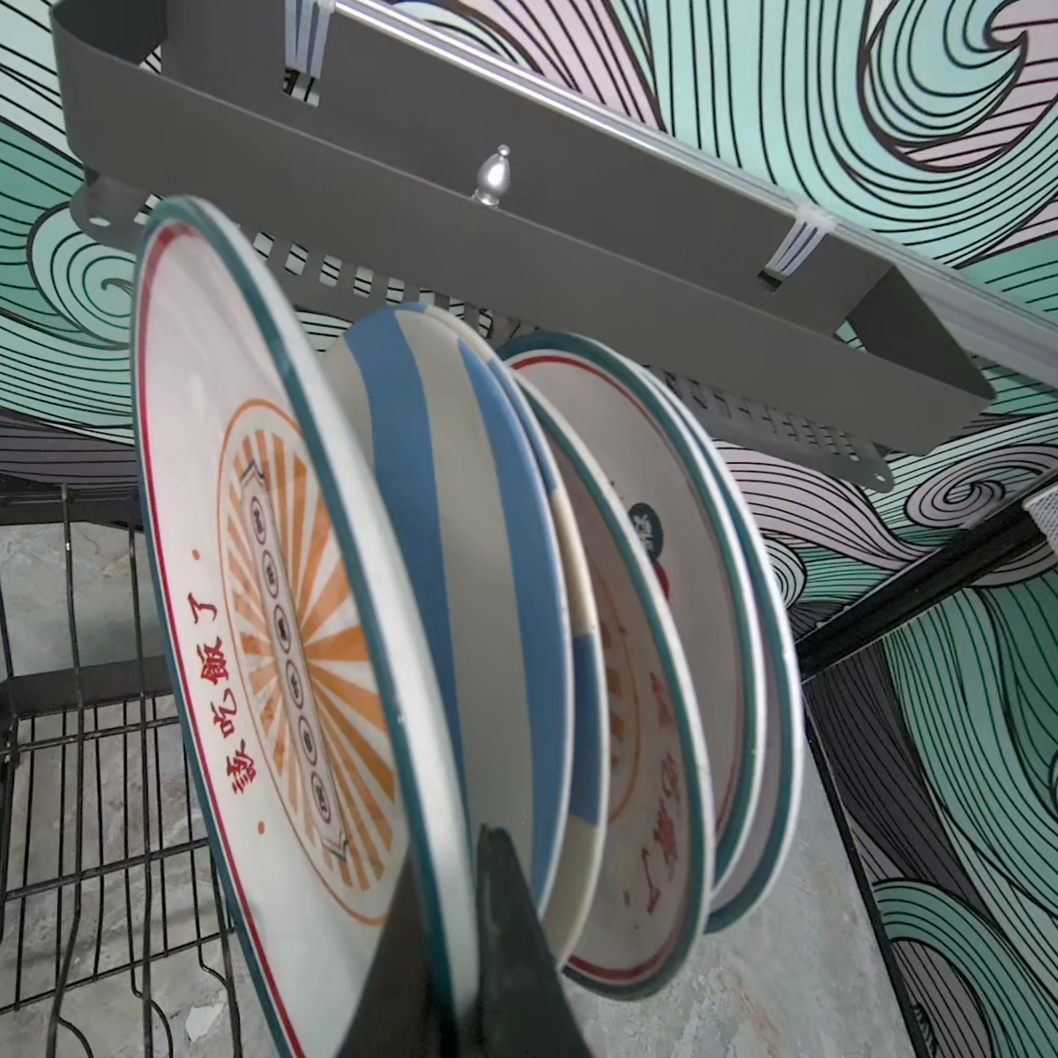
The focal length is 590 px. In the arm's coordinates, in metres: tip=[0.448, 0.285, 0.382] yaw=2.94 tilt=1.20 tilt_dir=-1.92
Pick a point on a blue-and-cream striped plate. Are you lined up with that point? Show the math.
Blue-and-cream striped plate: at (503, 567)
Spot straight below the gripper: (354, 935)
Gap right in the picture ≈ 0.006 m
Gap up in the picture ≈ 0.047 m
Picture right, in the arm's axes = (cos(yaw), sin(yaw)) = (cos(2.94), sin(2.94)) = (-0.980, 0.200)
Picture up, in the arm's axes = (-sin(yaw), cos(yaw)) = (-0.200, -0.980)
Move = gap right × picture right + gap up × picture up = 0.006 × (-0.980, 0.200) + 0.047 × (-0.200, -0.980) = (-0.015, -0.045) m
Target = tip + move = (0.448, 0.285) + (-0.015, -0.045) = (0.433, 0.240) m
Length of the move = √((-0.015)² + (-0.045)²) = 0.047 m
Lined up (within 0.02 m)? 0.047 ≥ 0.02, so no
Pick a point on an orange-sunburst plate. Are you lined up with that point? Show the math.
Orange-sunburst plate: at (286, 642)
Spot straight below the gripper: (354, 935)
Gap right in the picture ≈ -0.030 m
Gap up in the picture ≈ 0.056 m
Picture right, in the arm's axes = (cos(yaw), sin(yaw)) = (cos(2.94), sin(2.94)) = (-0.980, 0.200)
Picture up, in the arm's axes = (-sin(yaw), cos(yaw)) = (-0.200, -0.980)
Move = gap right × picture right + gap up × picture up = -0.030 × (-0.980, 0.200) + 0.056 × (-0.200, -0.980) = (0.018, -0.061) m
Target = tip + move = (0.448, 0.285) + (0.018, -0.061) = (0.466, 0.224) m
Length of the move = √(0.018² + (-0.061)²) = 0.064 m
Lined up (within 0.02 m)? 0.064 ≥ 0.02, so no
